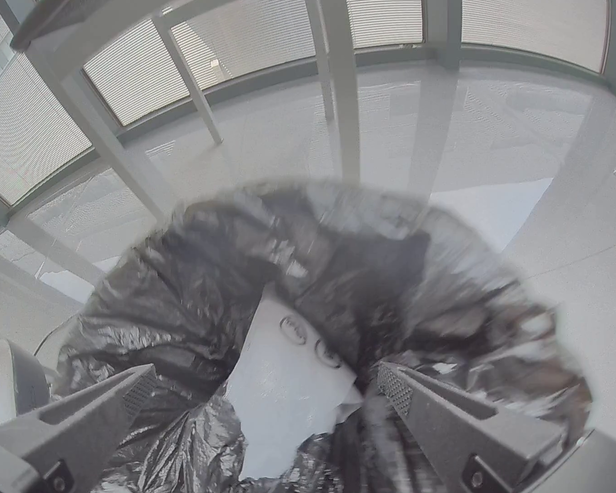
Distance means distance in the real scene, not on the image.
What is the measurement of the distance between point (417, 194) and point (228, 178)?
41.4 cm

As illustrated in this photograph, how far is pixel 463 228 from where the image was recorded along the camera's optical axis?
8.8 centimetres

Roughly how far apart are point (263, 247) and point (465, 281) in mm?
91

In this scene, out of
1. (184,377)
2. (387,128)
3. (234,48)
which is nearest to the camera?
(184,377)

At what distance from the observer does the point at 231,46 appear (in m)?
0.711

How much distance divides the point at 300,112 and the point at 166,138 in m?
0.530

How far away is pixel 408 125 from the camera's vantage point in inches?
21.20

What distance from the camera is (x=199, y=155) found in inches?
24.44

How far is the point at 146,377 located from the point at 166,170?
28.44 inches

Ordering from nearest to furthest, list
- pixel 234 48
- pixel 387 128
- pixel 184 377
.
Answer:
pixel 184 377 → pixel 387 128 → pixel 234 48

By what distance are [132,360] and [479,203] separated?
1.706ft

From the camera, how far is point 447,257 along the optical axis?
3.24 inches

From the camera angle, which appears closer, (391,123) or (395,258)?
(395,258)

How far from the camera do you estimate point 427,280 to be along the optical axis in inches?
3.36

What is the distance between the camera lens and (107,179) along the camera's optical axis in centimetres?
69.6

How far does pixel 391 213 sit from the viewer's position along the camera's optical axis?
0.313ft

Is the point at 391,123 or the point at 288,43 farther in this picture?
the point at 288,43

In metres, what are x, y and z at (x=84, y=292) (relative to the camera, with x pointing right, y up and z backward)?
(-0.540, -0.113, -0.410)

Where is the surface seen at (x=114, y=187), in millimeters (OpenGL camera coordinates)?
(-675, 217, -647)

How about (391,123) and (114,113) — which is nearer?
(391,123)

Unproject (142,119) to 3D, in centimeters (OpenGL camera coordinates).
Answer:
(-73.0, 59.3, -82.2)

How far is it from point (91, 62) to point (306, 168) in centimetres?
108.3

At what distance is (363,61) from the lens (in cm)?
76.2
